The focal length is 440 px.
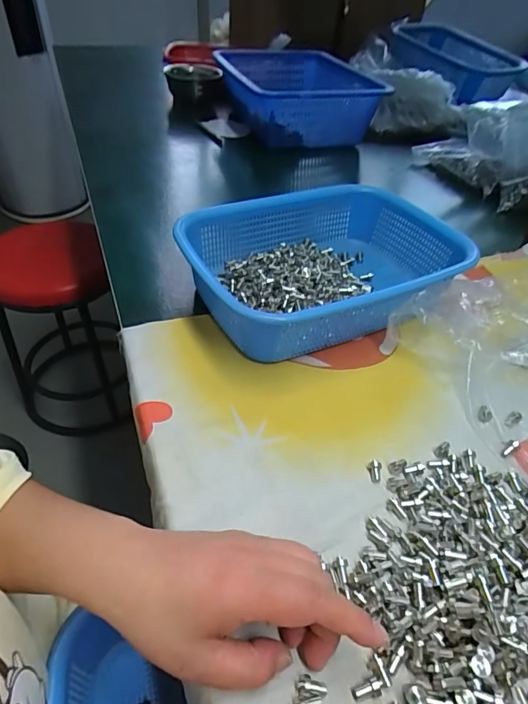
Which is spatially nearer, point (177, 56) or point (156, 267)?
point (156, 267)

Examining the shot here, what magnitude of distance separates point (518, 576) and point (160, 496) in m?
0.237

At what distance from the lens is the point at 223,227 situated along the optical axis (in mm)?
501

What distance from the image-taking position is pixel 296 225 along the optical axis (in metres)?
0.541

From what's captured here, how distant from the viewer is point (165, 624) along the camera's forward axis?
0.216m

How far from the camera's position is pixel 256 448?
13.66 inches

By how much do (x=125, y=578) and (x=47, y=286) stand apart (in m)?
0.878

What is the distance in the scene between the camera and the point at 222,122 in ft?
3.128

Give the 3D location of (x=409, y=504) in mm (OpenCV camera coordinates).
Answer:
(104, 109, 316)

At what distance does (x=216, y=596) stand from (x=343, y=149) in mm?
811

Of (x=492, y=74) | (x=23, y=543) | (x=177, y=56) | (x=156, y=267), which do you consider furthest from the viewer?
(x=177, y=56)

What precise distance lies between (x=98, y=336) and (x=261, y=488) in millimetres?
1252

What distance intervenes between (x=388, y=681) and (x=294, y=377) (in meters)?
0.233

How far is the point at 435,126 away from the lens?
2.932 feet

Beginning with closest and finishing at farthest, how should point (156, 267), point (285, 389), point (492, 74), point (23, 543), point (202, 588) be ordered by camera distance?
point (202, 588), point (23, 543), point (285, 389), point (156, 267), point (492, 74)

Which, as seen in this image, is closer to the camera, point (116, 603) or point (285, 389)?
point (116, 603)

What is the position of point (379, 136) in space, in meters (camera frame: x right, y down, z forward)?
(0.233, -0.434, 0.891)

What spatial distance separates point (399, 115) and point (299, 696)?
0.963m

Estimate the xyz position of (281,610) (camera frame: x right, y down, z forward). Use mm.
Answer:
(8, 124, 212)

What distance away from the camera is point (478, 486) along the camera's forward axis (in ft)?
1.076

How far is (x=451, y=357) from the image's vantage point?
431 mm

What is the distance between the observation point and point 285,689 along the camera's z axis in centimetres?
23.5

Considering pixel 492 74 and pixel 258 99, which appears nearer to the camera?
pixel 258 99
